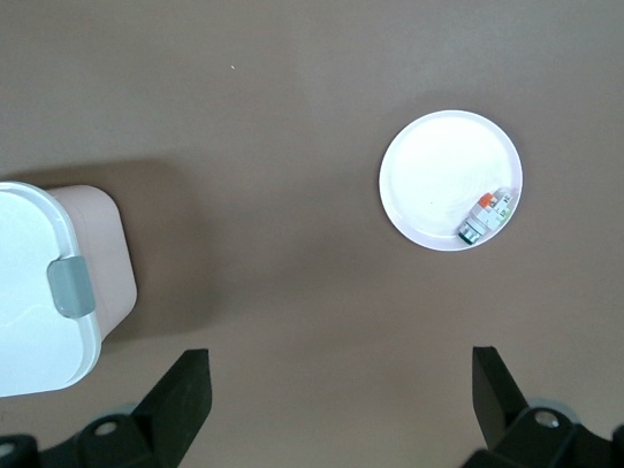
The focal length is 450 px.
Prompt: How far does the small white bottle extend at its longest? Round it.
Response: around 3 in

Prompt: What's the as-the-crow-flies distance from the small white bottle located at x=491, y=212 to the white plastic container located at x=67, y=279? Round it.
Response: roughly 20 in

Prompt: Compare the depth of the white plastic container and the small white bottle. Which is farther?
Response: It would be the small white bottle.

